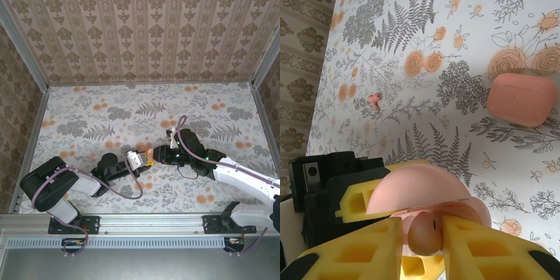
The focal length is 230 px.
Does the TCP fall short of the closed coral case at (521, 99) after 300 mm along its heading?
no
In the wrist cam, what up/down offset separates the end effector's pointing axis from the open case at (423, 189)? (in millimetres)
up: 20 mm
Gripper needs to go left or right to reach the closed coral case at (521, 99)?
right
